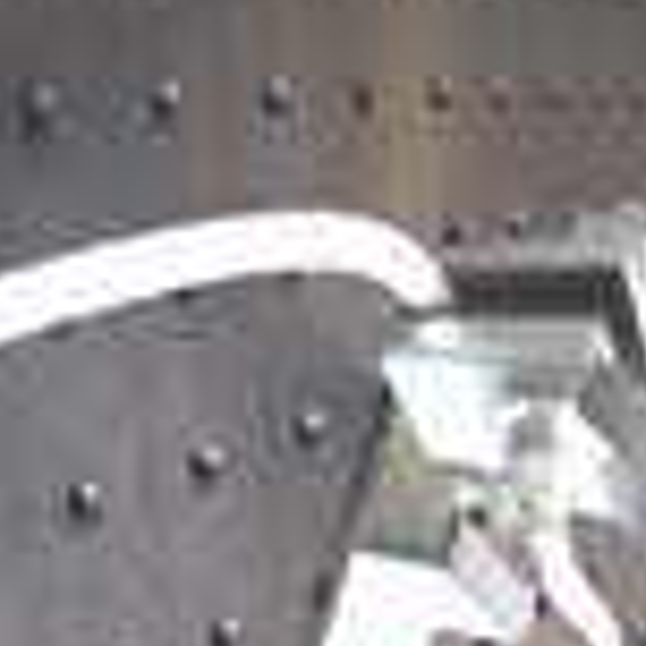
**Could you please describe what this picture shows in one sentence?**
A blurry close-up shows a thick white cable or tube curving across a dark, greyish-brown surface dotted with rows of small round spots, with pale, angular, metallic-looking parts at the right.

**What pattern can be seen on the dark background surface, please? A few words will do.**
Rows of small round dots

**From the camera's point of view, is point [531, 182] more than 15 cm away?**
yes

**is point [505, 38] further away than 38 cm from cam**
no

**What depth would a depth sensor at the camera report for the point @ [429, 548]?**
~16.7 cm

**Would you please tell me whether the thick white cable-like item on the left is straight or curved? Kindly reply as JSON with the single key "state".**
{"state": "curved"}

